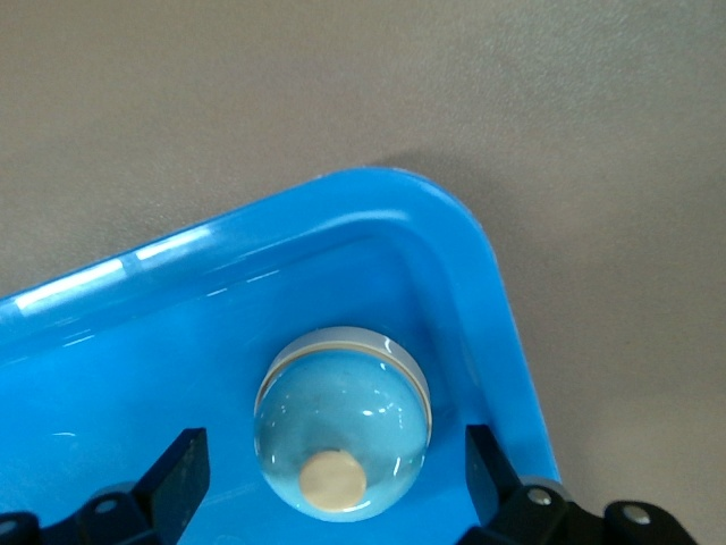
[request] What's the actual width across the bell?
A: 5.9 cm
B: 3.1 cm
[reply] A: 5.9 cm
[request] Let me know the depth of the bell.
A: 13.2 cm
B: 19.7 cm
C: 29.3 cm
D: 8.8 cm
[reply] A: 13.2 cm
